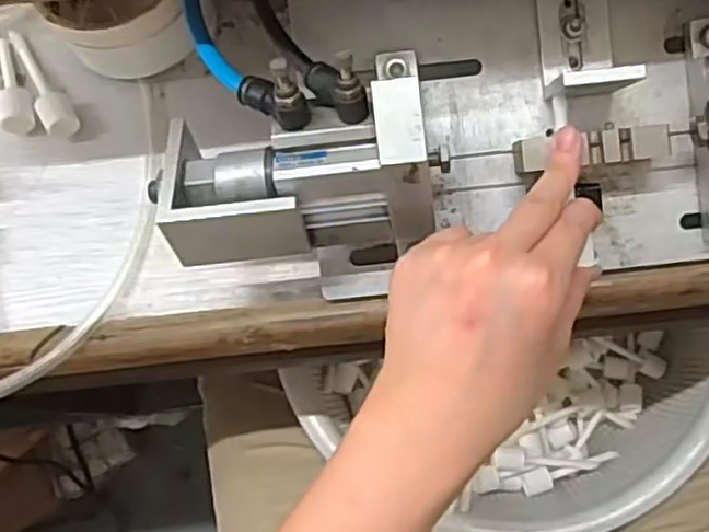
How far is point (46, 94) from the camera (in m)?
0.433
